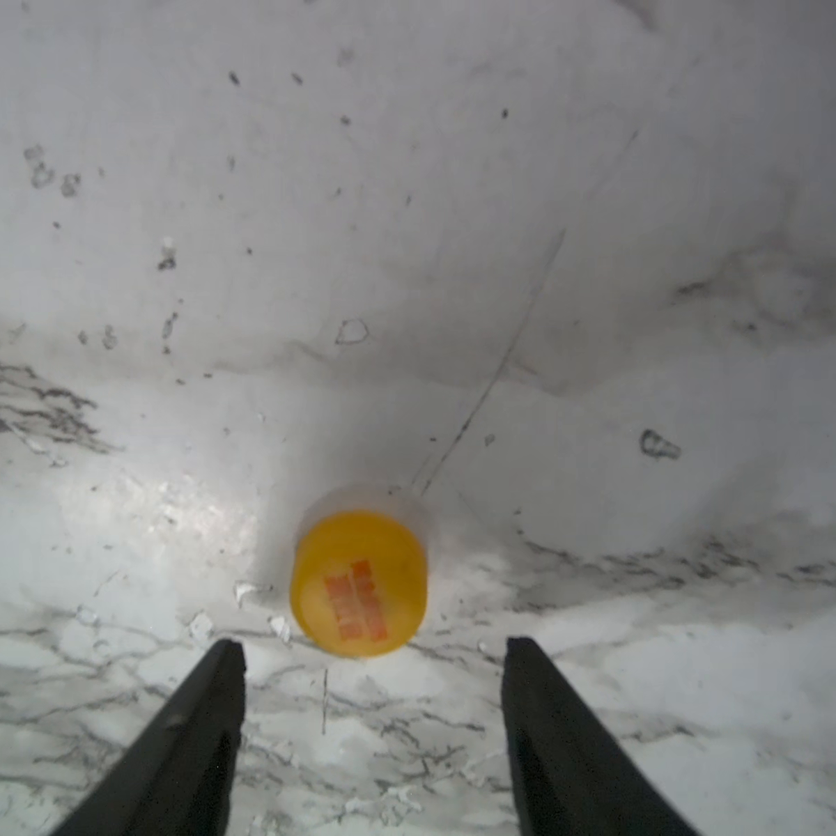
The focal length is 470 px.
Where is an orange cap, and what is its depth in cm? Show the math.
Pixel: (358, 582)
Opposite edges: (358, 511), (358, 656)
Apparent size = 656 - 511 = 145 px
Real size: about 2.9 cm
Distance = focal length * real size / apparent size = 470 * 2.9 / 145 = 9.4 cm
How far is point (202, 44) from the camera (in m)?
0.077
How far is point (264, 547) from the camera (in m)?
0.105
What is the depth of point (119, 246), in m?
0.087
